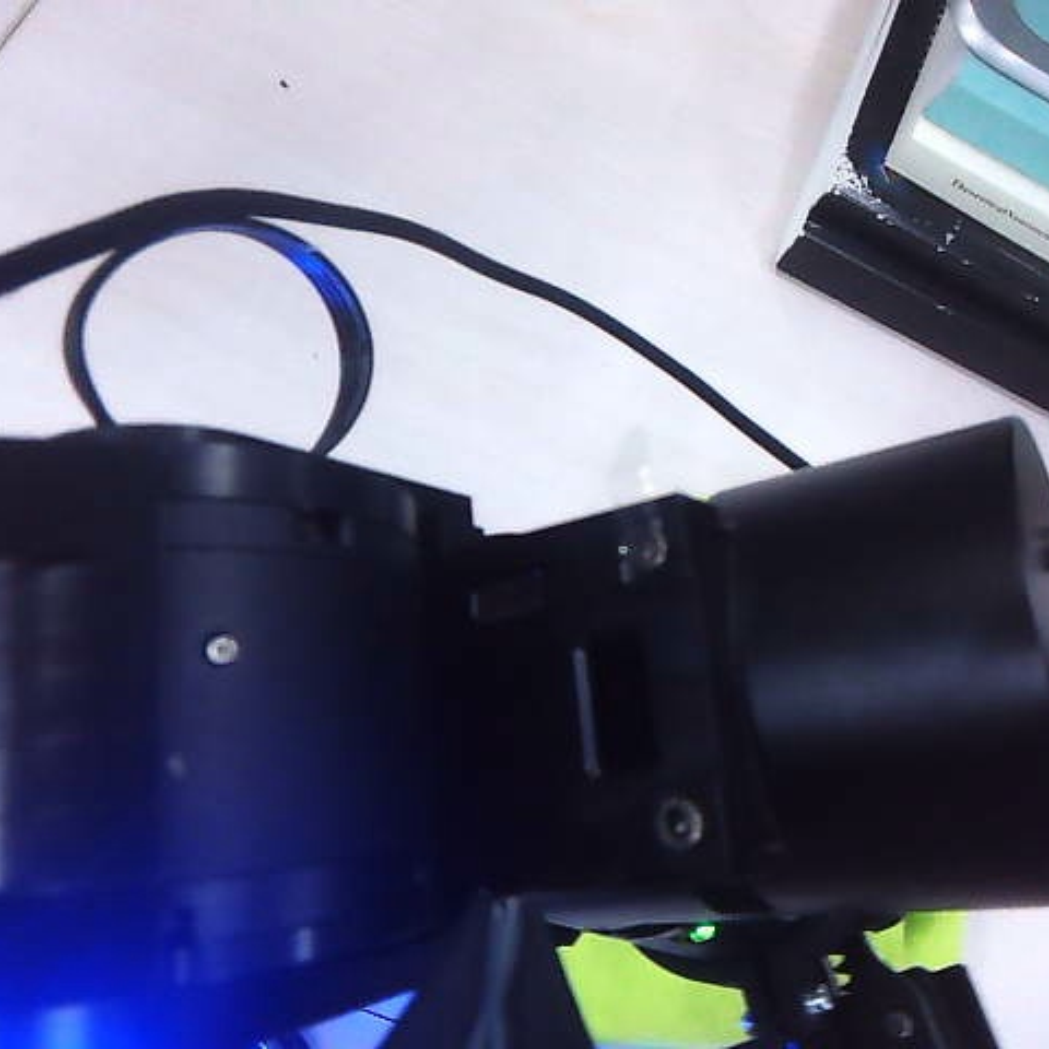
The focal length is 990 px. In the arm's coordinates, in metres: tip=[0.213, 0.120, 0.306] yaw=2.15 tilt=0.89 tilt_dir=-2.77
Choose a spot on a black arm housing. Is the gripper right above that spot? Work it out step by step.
Black arm housing: at (538, 698)
Where the gripper would land: (474, 895)
Error right in the picture ≈ 0.005 m
Error up in the picture ≈ 0.023 m
Picture right, in the arm's axes = (cos(yaw), sin(yaw)) = (cos(2.15), sin(2.15)) = (-0.547, 0.837)
Picture up, in the arm's axes = (-sin(yaw), cos(yaw)) = (-0.837, -0.547)
Move = error right × picture right + error up × picture up = 0.005 × (-0.547, 0.837) + 0.023 × (-0.837, -0.547) = (-0.022, -0.008) m
New position = tip + move = (0.213, 0.120) + (-0.022, -0.008) = (0.191, 0.112) m
Length of the move = √((-0.022)² + (-0.008)²) = 0.023 m
Lined up (within 0.02 m)? 0.023 ≥ 0.02, so no
